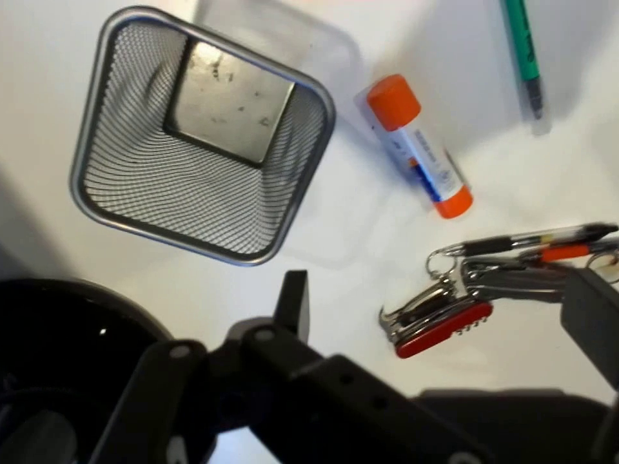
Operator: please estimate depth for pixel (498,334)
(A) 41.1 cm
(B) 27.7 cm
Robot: (A) 41.1 cm
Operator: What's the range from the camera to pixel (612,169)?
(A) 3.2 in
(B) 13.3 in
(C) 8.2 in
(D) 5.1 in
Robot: (B) 13.3 in
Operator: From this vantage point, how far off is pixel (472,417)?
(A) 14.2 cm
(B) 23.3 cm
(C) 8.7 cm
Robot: (C) 8.7 cm
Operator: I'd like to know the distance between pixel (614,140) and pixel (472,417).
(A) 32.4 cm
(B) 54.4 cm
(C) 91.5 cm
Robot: (A) 32.4 cm
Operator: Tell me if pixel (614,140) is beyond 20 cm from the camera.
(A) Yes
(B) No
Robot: (A) Yes
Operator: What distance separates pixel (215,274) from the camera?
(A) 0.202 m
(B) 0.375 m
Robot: (B) 0.375 m
